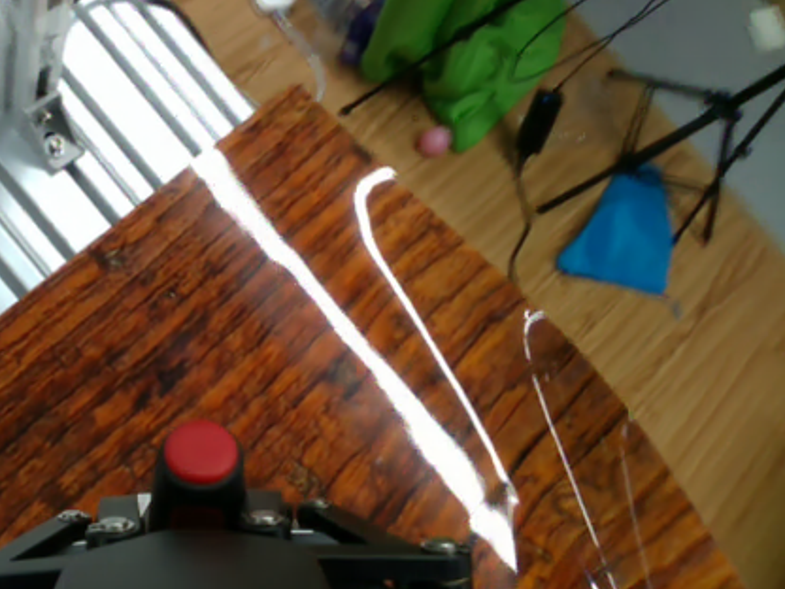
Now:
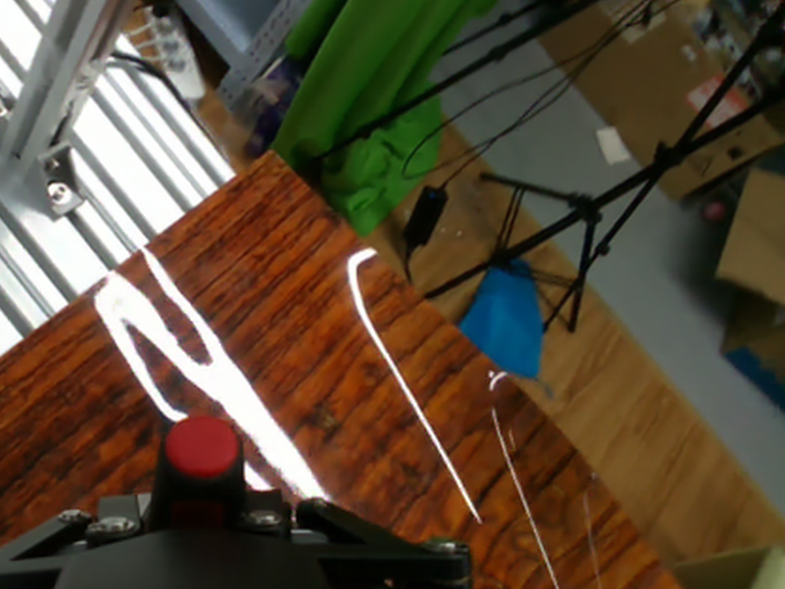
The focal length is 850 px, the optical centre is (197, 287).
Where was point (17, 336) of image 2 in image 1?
[13, 300]
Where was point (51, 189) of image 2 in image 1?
[47, 143]
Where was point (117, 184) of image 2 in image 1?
[121, 130]
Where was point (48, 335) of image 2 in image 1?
[42, 296]
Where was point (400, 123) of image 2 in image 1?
[515, 16]
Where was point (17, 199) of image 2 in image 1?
[15, 154]
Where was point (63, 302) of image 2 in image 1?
[61, 262]
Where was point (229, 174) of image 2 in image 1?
[246, 112]
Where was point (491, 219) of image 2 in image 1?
[617, 121]
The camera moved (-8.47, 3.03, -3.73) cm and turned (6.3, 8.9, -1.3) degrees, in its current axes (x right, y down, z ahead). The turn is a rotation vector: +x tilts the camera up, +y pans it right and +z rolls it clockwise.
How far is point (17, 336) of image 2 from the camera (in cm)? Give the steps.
Match in image 1: (13, 300)
Lens distortion: small
Without the rotation = (13, 300) rotated by (-6.3, -8.9, 1.3) degrees = (-135, 391)
Shift in x = -135 - 17 = -152 px
Pixels from centre = -135 - 197 = -332 px
Depth = (focal length × move right - pixels from centre × move ahead) / shift = (850 × (-8.47) - (-332) × (-3.73)) / (-152) = (-7199.5 - 1238.36) / (-152) = -8437.86 / (-152) = 55.5 cm
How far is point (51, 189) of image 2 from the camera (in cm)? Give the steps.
Match in image 1: (47, 143)
Lens distortion: small
Without the rotation = (47, 143) rotated by (-6.3, -8.9, 1.3) degrees = (-89, 229)
Shift in x = -89 - 51 = -140 px
Pixels from centre = -89 - 197 = -286 px
Depth = (focal length × move right - pixels from centre × move ahead) / shift = (850 × (-8.47) - (-286) × (-3.73)) / (-140) = (-7199.5 - 1066.78) / (-140) = -8266.28 / (-140) = 59.0 cm
